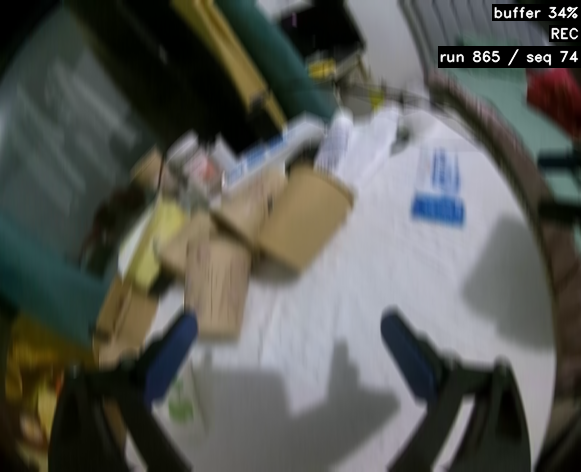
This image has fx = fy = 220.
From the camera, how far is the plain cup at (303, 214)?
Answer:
around 18.7 cm
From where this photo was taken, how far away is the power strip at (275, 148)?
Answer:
around 33.3 cm
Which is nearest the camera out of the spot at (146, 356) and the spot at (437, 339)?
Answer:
the spot at (146, 356)
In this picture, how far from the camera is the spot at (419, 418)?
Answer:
around 9.9 cm
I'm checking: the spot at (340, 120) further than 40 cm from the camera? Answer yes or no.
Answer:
no
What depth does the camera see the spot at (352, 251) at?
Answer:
around 20.3 cm
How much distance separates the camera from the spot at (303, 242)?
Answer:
around 19.1 cm
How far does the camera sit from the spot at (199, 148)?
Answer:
around 35.3 cm
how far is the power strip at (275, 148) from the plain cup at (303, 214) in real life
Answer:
around 19.8 cm
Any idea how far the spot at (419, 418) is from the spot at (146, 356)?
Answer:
around 16.7 cm
